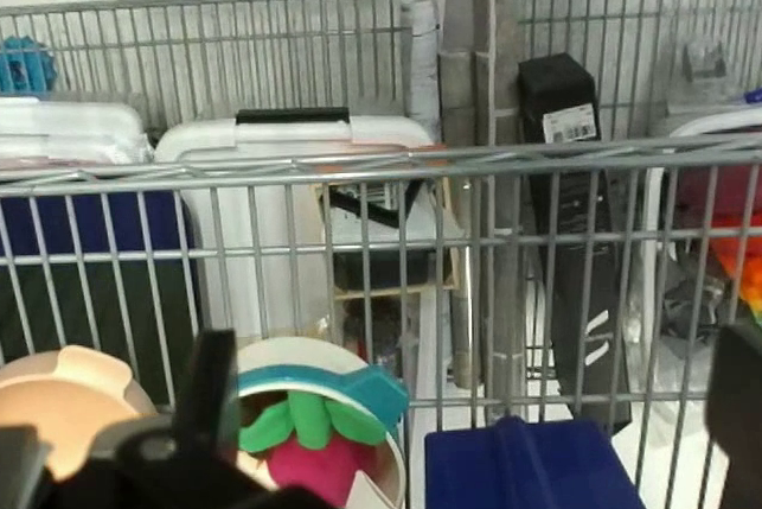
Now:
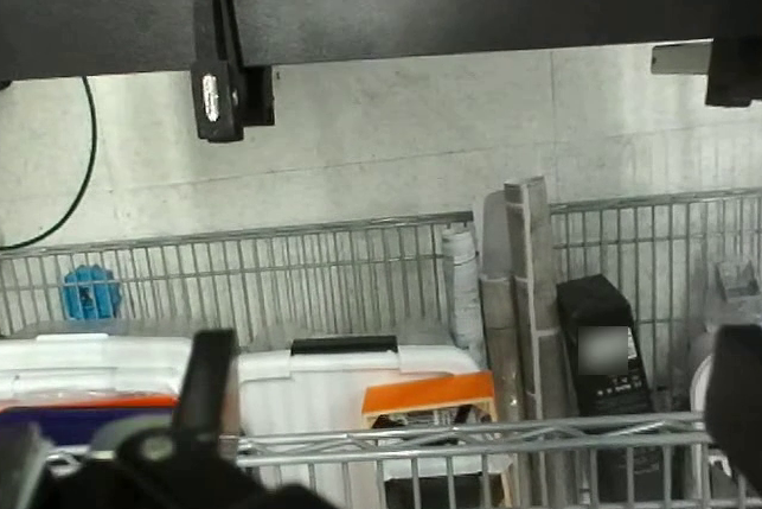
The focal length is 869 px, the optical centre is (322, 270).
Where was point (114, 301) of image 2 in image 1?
[48, 77]
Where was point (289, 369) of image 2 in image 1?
[235, 138]
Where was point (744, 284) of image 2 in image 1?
[711, 66]
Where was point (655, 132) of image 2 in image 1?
out of view
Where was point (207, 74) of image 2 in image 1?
out of view
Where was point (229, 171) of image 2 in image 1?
out of view
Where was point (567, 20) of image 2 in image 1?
out of view
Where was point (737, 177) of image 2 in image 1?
out of view
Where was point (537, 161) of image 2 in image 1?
out of view
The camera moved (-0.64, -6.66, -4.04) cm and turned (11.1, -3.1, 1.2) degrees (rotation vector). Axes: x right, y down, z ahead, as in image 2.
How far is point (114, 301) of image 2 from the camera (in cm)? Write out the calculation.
In image 1: (48, 77)
Lens distortion: small
Without the rotation = (48, 77) rotated by (-11.1, 3.1, -1.2) degrees = (102, 255)
Disparity in y = 255 - 301 = -46 px
Pixels from centre = 255 - 270 = -15 px
Depth = (focal length * move down - pixels from centre * move ahead) / disparity = (869 * (-6.66) - (-15) * (-4.04)) / (-46) = (-5787.54 - 60.6) / (-46) = -5848.14 / (-46) = 127.1 cm
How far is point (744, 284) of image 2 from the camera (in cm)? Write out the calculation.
In image 1: (711, 66)
Lens distortion: small
Without the rotation = (711, 66) rotated by (-11.1, 3.1, -1.2) degrees = (755, 227)
Disparity in y = 227 - 284 = -57 px
Pixels from centre = 227 - 270 = -43 px
Depth = (focal length * move down - pixels from centre * move ahead) / disparity = (869 * (-6.66) - (-43) * (-4.04)) / (-57) = (-5787.54 - 173.72) / (-57) = -5961.26 / (-57) = 104.6 cm
